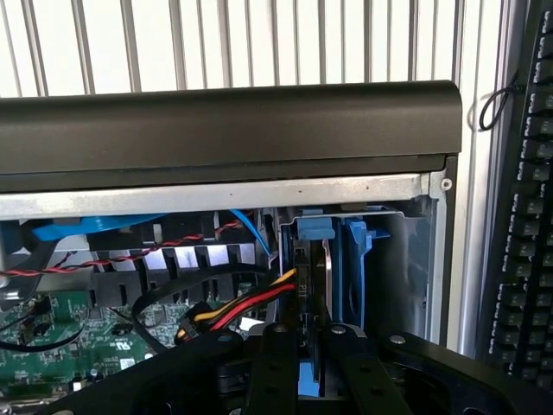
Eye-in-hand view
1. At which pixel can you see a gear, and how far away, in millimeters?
I can't tell, because I don't see any gear.
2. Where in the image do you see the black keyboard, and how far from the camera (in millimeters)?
527,225, 292 mm
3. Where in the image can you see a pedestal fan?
I can't answer that: there isn't a pedestal fan in the photo.
